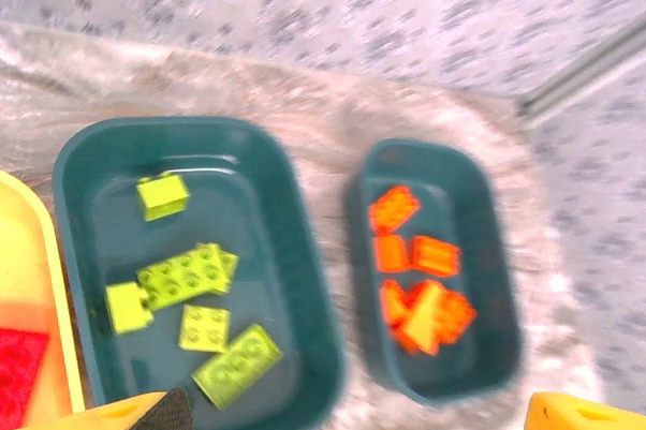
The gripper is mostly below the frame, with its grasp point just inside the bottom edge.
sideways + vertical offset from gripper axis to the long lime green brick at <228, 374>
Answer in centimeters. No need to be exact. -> Left: 10 cm, then down: 15 cm
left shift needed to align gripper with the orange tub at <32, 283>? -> Yes
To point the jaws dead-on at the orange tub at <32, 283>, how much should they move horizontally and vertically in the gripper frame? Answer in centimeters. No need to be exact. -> Left: 22 cm, then down: 7 cm
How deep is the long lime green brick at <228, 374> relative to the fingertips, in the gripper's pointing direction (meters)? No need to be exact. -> Approximately 0.18 m
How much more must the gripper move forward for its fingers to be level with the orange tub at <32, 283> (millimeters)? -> Approximately 180 mm
